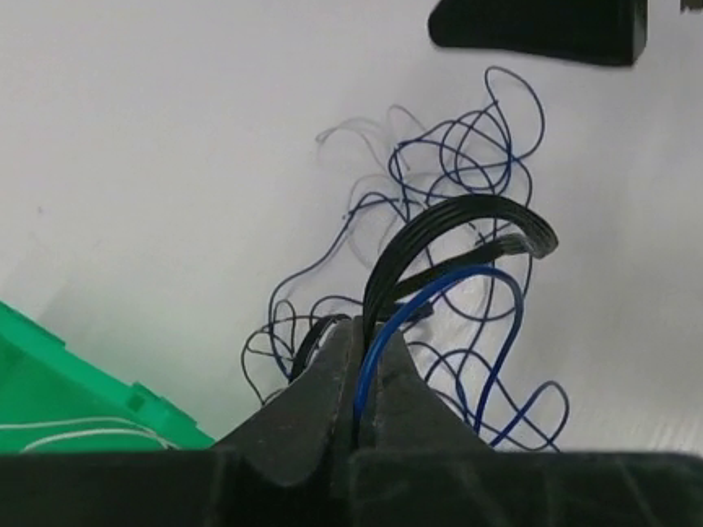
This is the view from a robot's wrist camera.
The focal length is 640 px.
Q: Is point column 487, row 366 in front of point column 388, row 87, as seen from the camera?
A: yep
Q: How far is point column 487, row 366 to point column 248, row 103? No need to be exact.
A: around 24 cm
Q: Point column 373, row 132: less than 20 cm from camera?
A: nope
